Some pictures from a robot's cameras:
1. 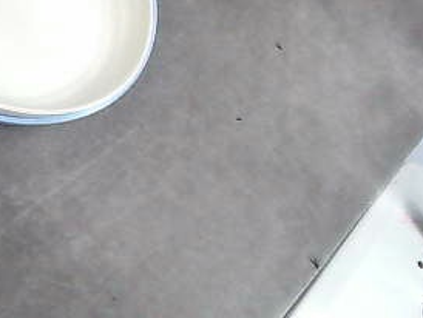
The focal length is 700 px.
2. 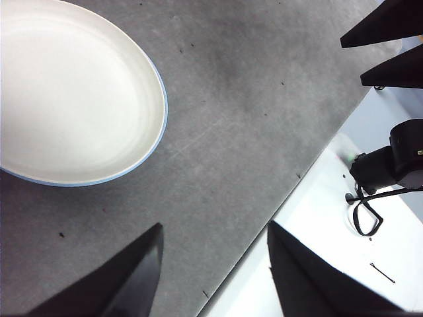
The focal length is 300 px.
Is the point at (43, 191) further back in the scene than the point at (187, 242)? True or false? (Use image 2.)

False.

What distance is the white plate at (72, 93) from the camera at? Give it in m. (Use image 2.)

Approximately 0.315 m.

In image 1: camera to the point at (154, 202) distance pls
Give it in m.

Approximately 0.405 m.

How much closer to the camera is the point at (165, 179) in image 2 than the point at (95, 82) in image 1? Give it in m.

0.052 m.

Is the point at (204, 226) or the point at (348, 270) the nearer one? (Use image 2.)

The point at (204, 226).

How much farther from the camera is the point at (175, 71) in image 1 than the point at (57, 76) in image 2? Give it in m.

0.143 m.

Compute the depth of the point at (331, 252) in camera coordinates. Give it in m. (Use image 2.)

Approximately 0.432 m.

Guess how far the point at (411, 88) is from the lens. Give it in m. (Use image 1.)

Approximately 0.599 m.

